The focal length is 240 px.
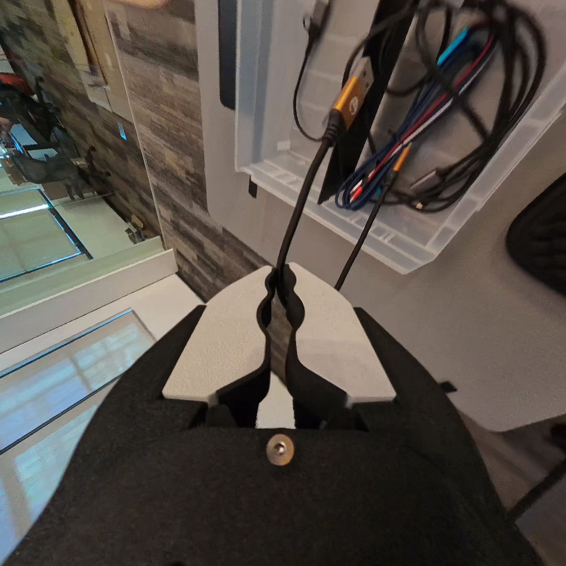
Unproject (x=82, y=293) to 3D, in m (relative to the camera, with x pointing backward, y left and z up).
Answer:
(-2.617, 2.207, -0.119)

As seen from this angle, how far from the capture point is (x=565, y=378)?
0.283m

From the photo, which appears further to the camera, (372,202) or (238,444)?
(372,202)

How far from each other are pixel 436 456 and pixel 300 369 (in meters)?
0.036

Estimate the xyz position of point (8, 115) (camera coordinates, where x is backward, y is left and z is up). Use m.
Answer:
(-3.644, 4.214, 2.576)

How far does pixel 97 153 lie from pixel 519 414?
16.015 ft

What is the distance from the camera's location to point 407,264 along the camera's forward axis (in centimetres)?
25.7

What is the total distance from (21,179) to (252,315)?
6.587 metres

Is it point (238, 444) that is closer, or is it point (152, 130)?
point (238, 444)

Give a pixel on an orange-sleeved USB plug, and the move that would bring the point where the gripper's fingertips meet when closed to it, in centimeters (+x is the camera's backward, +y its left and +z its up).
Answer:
[352, 88], offset (2.5, -3.6, 8.9)

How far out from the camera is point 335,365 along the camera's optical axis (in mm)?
72

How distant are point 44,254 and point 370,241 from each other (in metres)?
4.731

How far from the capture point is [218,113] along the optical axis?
469 millimetres

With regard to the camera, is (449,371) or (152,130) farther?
(152,130)

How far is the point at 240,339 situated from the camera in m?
0.080

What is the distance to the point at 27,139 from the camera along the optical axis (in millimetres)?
4105

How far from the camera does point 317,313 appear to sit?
0.092 m

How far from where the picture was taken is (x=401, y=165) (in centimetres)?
26.7
